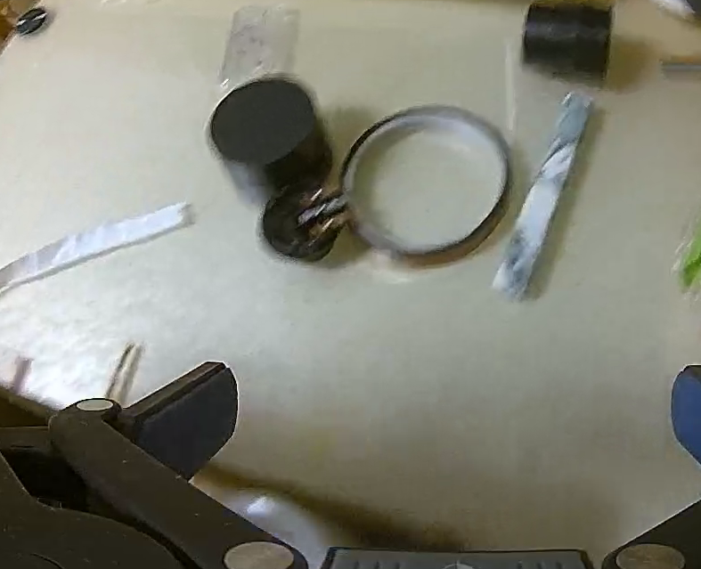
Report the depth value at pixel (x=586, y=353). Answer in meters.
Pixel (x=586, y=353) sits about 0.282 m away.

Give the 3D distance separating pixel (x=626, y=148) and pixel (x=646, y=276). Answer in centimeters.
Roughly 7.5 cm.

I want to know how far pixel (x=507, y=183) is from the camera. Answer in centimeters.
The camera is 31.7 cm from pixel (x=507, y=183).

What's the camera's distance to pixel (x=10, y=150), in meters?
Somewhere near 0.410 m.

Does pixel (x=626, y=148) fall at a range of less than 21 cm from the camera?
no

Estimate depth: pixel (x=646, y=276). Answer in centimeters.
About 29.1 cm.

